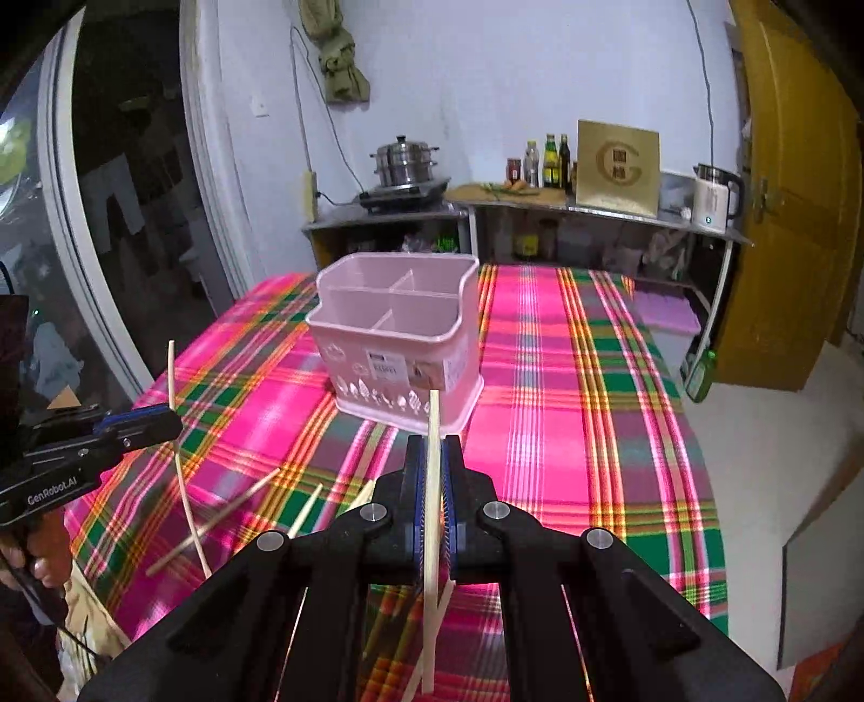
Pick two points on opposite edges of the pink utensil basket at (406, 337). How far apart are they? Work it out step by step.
Physical size: about 17.1 cm
Edges: (395, 253), (395, 425)
Size in the image = 425 - 253 = 172 px
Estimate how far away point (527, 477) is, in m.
0.258
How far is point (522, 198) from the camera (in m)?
1.027
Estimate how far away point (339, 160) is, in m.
1.386
